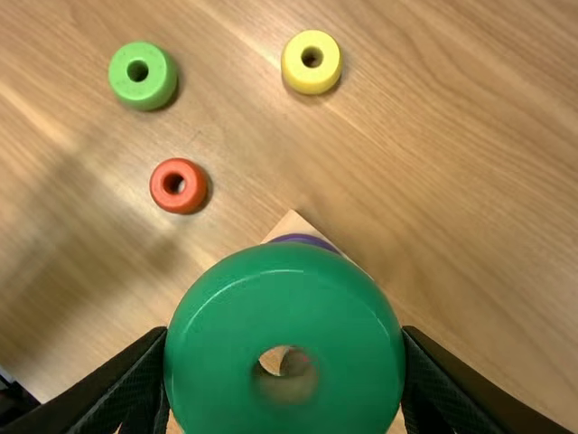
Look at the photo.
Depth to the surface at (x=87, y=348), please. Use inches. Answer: The depth is 11.4 in.
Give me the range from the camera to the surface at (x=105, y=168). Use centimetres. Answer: The depth is 29.4 cm.
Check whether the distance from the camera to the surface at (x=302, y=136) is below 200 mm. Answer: no
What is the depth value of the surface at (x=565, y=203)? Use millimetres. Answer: It's roughly 280 mm from the lens.
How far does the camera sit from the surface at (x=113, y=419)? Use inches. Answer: It's 2.6 in away.
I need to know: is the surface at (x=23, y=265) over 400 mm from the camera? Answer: no
